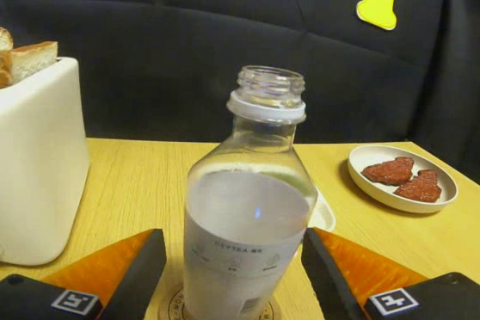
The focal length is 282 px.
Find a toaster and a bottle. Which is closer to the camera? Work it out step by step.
Toaster: at (5, 172), depth ≈ 12.5 cm
Bottle: at (246, 215), depth ≈ 10.0 cm
Depths: 10.0 < 12.5
Closer to the camera: bottle
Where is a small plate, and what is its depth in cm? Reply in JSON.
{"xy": [397, 201], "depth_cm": 32.0}
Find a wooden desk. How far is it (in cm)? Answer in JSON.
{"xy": [139, 181], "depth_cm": 32.5}
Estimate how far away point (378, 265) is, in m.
0.093
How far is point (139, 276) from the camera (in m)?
0.095
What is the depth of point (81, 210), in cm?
24.7
